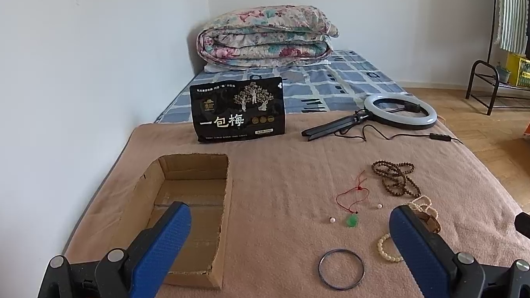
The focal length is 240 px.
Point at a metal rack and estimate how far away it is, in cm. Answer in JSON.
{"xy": [492, 79], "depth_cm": 143.8}
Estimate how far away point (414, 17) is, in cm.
154.8
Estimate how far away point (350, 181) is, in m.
0.47
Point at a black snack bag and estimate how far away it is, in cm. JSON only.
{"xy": [227, 109], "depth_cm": 58.5}
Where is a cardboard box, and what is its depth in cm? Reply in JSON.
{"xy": [196, 180], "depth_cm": 47.8}
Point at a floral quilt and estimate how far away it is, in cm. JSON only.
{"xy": [264, 37], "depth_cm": 116.7}
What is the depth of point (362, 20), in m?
1.57
